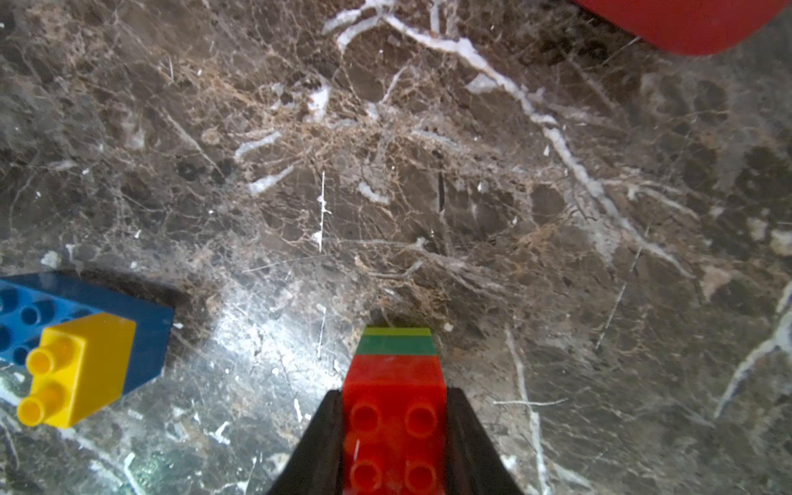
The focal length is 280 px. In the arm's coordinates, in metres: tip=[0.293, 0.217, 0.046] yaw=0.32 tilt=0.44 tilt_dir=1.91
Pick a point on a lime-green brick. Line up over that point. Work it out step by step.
Lime-green brick: pixel (397, 331)
Spot straight below the gripper: (396, 404)
Error right in the picture: about -0.001 m
Error up in the picture: about 0.014 m
Picture right, in the arm's axes = (cos(yaw), sin(yaw)) = (cos(0.32), sin(0.32)) = (0.949, 0.315)
Picture up, in the arm's axes = (-sin(yaw), cos(yaw)) = (-0.315, 0.949)
Move = error right * picture right + error up * picture up = -0.001 * (0.949, 0.315) + 0.014 * (-0.315, 0.949) = (-0.005, 0.013) m
Goal = tip + move = (0.293, 0.217) + (-0.005, 0.013) = (0.288, 0.230) m
Distance to move = sqrt((-0.005)^2 + 0.013^2) = 0.014 m
Lined up to begin with (within 0.02 m)? 0.014 < 0.02, so yes
